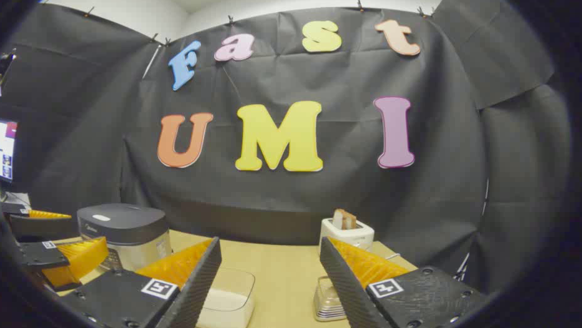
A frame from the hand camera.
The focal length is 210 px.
Which is nearest the camera out of point x=244, y=193 and the holder at x=330, y=300? Tell me briefly.
The holder at x=330, y=300, by the look of it.
Compared with point x=259, y=163, is point x=164, y=77 closer to the camera?
no
Depth reading at point x=243, y=281 in inches? Roughly is fine. Tell me briefly.
About 18 inches from the camera.
Please report the distance between the lens and point x=165, y=93. Report lengths in inches. Roughly is fine. Tell me briefly.
38 inches from the camera.
Camera distance of point x=336, y=160 in inches? Roughly is fine. Tell me briefly.
Roughly 29 inches.
How far does the camera sit from point x=249, y=113 in inches? Roughly is fine. Tell me briefly.
Somewhere near 33 inches.
Measure the straight-line distance from point x=249, y=113 to the holder at x=330, y=300. Report lengths in inches. Roughly is fine. Tell me briefly.
approx 31 inches
